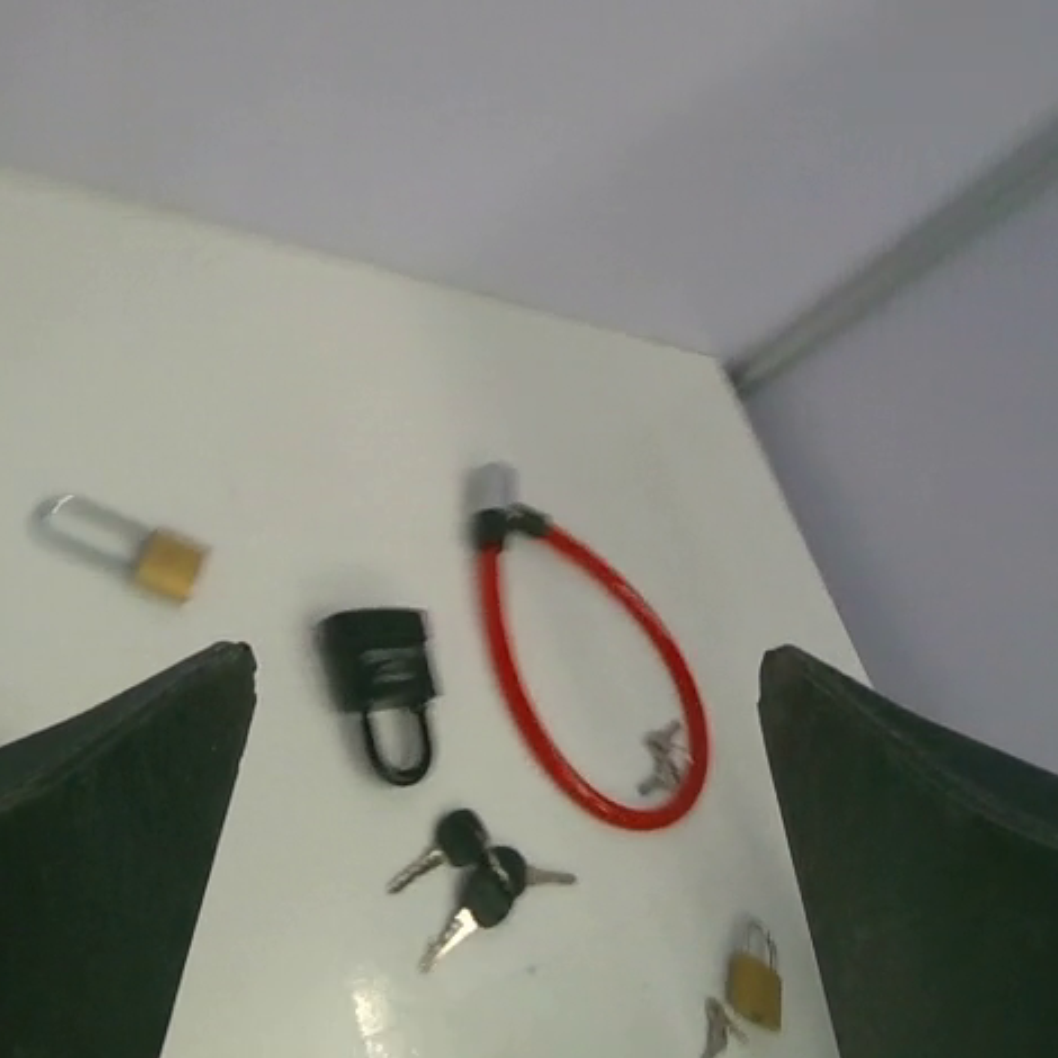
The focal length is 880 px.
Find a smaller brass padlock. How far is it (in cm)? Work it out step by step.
Position in the image: (755, 984)
Edges: (752, 919), (752, 1020)
Size in pixels = 1020 - 919 = 101 px
Real size: about 6.1 cm
Distance = focal length * real size / size in pixels = 880 * 6.1 / 101 = 53.1 cm
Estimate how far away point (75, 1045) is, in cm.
9.3
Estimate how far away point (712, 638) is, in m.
0.674
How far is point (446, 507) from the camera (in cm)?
55.8
